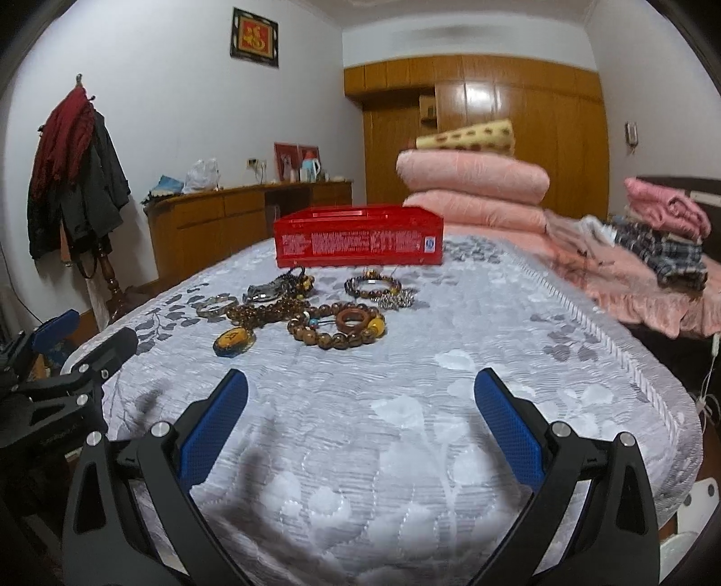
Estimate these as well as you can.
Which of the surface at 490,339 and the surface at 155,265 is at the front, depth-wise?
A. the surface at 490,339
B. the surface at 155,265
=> A
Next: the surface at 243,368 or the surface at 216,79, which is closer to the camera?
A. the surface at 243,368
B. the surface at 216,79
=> A
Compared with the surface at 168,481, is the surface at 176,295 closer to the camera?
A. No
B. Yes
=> A
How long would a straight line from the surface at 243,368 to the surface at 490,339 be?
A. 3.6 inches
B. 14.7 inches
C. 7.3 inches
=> C
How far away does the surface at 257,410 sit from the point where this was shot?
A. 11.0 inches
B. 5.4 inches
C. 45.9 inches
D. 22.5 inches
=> B
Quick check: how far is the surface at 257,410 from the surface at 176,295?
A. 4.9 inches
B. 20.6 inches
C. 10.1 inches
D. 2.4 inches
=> C
